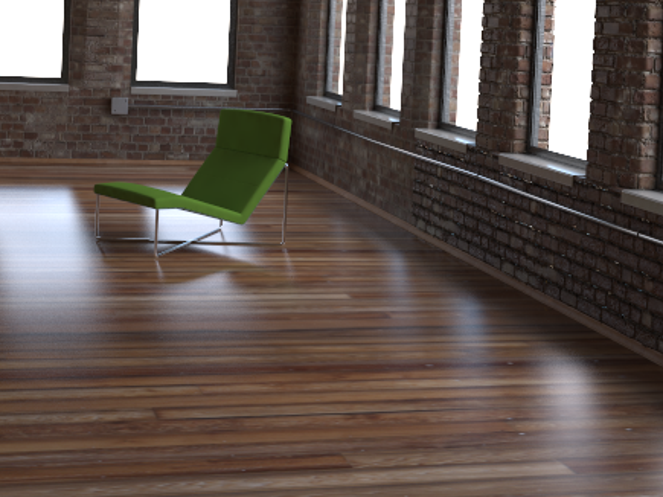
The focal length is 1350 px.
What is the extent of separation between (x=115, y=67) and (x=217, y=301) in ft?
18.4

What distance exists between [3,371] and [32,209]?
160 inches

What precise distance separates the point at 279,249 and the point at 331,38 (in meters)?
3.93

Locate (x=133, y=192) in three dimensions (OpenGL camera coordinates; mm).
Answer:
(-1134, 320, -7766)

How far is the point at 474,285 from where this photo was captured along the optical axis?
7352 mm

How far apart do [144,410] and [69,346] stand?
3.05 ft

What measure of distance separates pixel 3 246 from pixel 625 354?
369 cm

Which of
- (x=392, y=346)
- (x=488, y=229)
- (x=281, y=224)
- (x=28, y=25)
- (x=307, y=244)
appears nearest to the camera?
(x=392, y=346)

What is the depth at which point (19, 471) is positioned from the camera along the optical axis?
13.8 ft

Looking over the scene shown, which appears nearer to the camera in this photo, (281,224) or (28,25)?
(281,224)

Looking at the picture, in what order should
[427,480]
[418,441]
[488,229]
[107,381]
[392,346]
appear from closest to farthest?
[427,480] → [418,441] → [107,381] → [392,346] → [488,229]

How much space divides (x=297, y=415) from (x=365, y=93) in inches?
226

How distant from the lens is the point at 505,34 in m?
7.54

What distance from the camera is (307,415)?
491 centimetres

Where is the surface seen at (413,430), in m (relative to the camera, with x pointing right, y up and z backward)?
(0.29, -0.62, -4.80)

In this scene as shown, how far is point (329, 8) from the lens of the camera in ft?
38.2

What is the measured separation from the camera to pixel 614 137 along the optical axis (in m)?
6.26

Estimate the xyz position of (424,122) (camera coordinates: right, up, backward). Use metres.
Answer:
(0.62, 0.84, -9.00)

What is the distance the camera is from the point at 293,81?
40.2 feet

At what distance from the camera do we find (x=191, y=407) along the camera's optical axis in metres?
4.94

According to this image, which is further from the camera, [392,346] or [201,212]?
[201,212]

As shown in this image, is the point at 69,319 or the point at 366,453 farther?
the point at 69,319

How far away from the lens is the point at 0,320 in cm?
607
